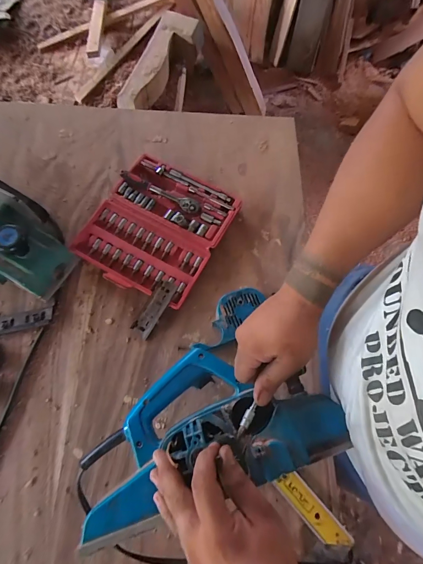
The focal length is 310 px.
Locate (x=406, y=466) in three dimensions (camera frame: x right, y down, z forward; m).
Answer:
(0.160, 0.152, 0.254)

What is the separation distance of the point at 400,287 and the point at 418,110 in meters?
0.177

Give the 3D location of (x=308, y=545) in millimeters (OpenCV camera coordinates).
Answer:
(136, 371, 436)

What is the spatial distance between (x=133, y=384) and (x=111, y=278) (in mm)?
185

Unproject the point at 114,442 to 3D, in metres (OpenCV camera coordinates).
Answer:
(-0.127, 0.208, 0.403)

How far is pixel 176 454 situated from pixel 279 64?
2843 mm

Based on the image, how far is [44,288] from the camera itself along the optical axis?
0.539 m

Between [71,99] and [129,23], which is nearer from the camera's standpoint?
[71,99]

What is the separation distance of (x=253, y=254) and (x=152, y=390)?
0.325 meters

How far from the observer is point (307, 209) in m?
1.664

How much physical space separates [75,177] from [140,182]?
0.511 ft

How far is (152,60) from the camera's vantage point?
1217 mm

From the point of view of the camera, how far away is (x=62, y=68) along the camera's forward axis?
4.286ft

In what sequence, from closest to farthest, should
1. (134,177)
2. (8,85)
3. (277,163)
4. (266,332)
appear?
(266,332) → (134,177) → (277,163) → (8,85)

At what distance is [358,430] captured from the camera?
311 mm

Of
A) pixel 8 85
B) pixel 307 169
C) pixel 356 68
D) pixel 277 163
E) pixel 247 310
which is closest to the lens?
pixel 247 310

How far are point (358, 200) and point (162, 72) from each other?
1.163 m

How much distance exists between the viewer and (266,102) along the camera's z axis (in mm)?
2076

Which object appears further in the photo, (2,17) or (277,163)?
(2,17)

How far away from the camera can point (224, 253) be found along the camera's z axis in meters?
0.609

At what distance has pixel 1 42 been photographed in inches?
52.72

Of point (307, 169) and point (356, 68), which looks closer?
point (307, 169)

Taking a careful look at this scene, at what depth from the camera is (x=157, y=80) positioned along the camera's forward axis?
1170 millimetres
